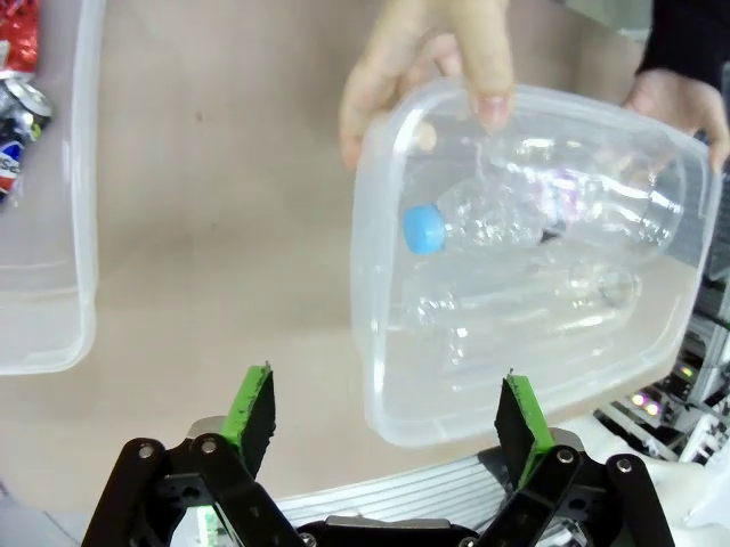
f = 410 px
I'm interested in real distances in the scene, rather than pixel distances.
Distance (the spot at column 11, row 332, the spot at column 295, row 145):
33 cm
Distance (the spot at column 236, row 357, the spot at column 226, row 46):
28 cm
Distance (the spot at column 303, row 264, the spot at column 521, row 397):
28 cm
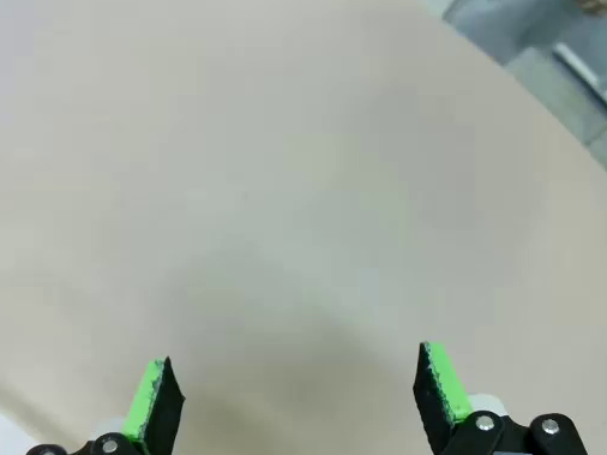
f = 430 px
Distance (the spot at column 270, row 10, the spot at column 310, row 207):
14 cm
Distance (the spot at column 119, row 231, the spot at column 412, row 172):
18 cm
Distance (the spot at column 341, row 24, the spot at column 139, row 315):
23 cm
